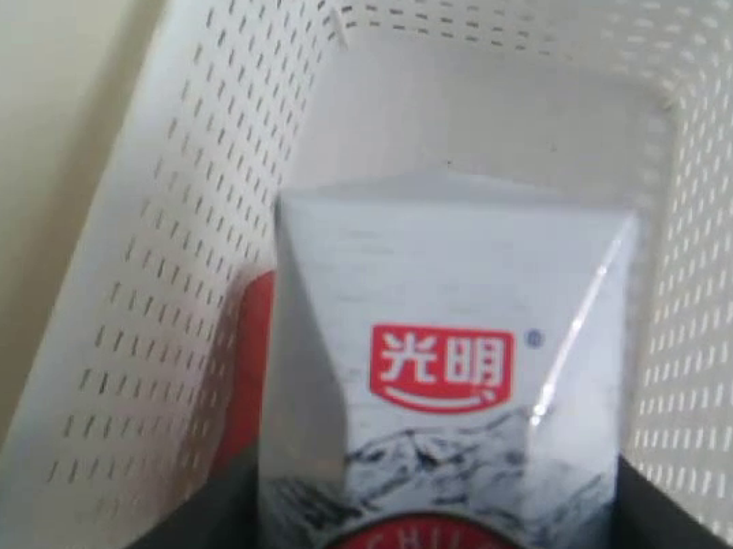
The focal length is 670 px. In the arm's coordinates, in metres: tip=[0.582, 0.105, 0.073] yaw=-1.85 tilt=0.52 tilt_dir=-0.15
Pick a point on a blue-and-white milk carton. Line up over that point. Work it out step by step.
Blue-and-white milk carton: at (453, 410)
Spot straight below the gripper: (432, 491)
Error right in the image ≈ 0.004 m
Error up in the image ≈ 0.015 m
Image right, in the arm's axes = (cos(yaw), sin(yaw)) = (cos(-1.85), sin(-1.85)) = (-0.276, -0.961)
Image up, in the arm's axes = (-sin(yaw), cos(yaw)) = (0.961, -0.276)
Move = error right · image right + error up · image up = 0.004 · (-0.276, -0.961) + 0.015 · (0.961, -0.276) = (0.013, -0.008) m
Goal = tip + move = (0.582, 0.105) + (0.013, -0.008) = (0.595, 0.097) m
Length of the move = √(0.013² + (-0.008)²) = 0.015 m
Lined up before the move (within 0.02 m)? 0.015 < 0.02, so yes
